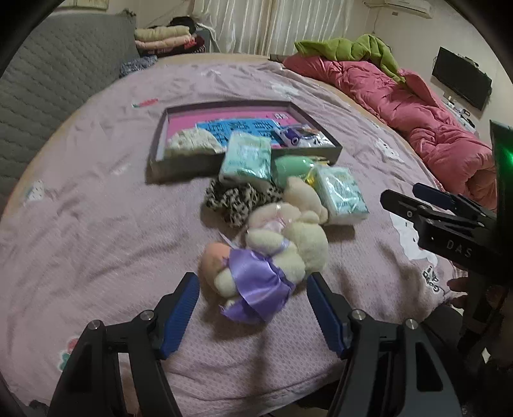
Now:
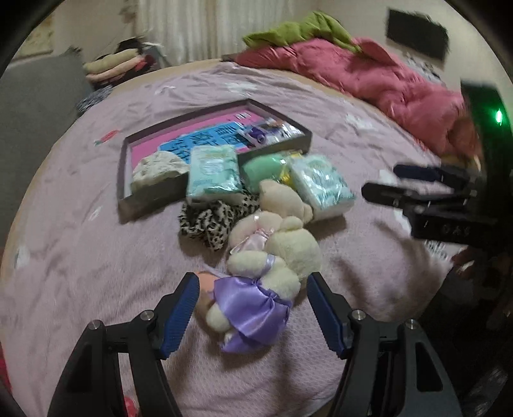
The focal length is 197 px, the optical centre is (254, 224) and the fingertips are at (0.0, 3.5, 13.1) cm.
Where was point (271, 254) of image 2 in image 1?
[286, 238]
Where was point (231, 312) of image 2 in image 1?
[240, 280]
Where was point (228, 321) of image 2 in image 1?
[235, 287]
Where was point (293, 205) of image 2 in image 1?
[312, 204]
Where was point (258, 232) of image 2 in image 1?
[277, 219]
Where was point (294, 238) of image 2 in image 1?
[309, 230]
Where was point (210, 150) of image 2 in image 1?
[248, 138]
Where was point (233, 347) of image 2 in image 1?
[233, 313]
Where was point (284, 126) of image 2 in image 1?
[318, 135]
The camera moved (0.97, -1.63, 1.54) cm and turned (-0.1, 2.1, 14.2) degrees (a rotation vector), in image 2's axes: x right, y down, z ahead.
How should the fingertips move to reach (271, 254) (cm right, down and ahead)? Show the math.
In image 1: (286, 238)
Lens distortion: small
Without the rotation = (286, 238) rotated by (0.1, -2.1, -14.2) degrees = (281, 230)
Parallax in y = 230 - 254 = -24 px
Pixels from centre = 230 - 224 = 6 px
Depth = (focal length · move down - pixels from centre · move ahead) / parallax = (197 · (-1.63) - 6 · 1.54) / (-24) = (-321.11 - 9.24) / (-24) = -330.35 / (-24) = 13.8 cm
Right of the camera = (x - centre x) · depth / focal length = (271 - 254) · 13.8 / 197 = 1.2 cm
Down from the camera = (y - centre y) · depth / focal length = (254 - 224) · 13.8 / 197 = 2.1 cm
From the fingertips = (right, down, depth) - fingertips = (1.2, 2.1, 13.8) - (0.0, 3.5, 13.1) = (1.2, -1.4, 0.7) cm
Between the fingers? maybe
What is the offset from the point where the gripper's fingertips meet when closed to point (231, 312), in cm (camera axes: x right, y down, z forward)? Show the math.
In image 1: (240, 280)
Lens distortion: too large to triangulate
Depth by eye ≈ 11.4 cm
Right of the camera ≈ -1.4 cm
Down from the camera ≈ 5.5 cm
From the fingertips = (right, down, depth) - fingertips = (-1.4, 5.5, 11.4) - (0.0, 3.5, 13.1) = (-1.4, 2.0, -1.7) cm
Between the fingers? maybe
